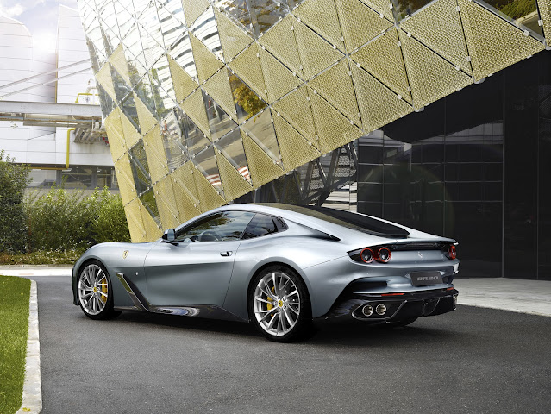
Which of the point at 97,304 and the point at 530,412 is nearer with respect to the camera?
the point at 530,412

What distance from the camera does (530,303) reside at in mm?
10531

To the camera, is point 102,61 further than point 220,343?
Yes

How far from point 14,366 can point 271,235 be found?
8.72ft

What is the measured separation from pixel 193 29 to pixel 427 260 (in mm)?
11851

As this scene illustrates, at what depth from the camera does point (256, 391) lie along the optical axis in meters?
4.74

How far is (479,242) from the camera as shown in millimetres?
16469

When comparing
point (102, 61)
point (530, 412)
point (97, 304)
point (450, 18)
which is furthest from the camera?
point (102, 61)

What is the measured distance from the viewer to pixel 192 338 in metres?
6.88

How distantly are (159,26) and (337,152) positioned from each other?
22.2 feet

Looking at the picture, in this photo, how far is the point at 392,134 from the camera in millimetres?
16781

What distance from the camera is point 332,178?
50.3ft

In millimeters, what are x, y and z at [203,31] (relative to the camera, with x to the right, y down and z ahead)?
(-1711, -4195, 16156)

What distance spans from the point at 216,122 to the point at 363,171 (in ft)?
12.2

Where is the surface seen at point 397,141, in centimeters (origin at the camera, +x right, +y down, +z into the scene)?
(302, -164, 1681)

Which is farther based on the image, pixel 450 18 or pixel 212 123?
pixel 212 123

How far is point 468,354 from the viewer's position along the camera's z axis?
5.97m

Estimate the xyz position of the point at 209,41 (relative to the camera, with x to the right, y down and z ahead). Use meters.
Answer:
(-1.57, -3.89, 15.93)

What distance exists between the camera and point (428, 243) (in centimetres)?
647

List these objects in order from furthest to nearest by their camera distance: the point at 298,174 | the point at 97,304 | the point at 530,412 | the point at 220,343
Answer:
the point at 298,174 > the point at 97,304 > the point at 220,343 > the point at 530,412

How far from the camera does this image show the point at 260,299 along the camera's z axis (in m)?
6.56

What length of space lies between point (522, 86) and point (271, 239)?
1156 centimetres

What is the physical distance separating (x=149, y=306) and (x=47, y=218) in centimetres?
2126
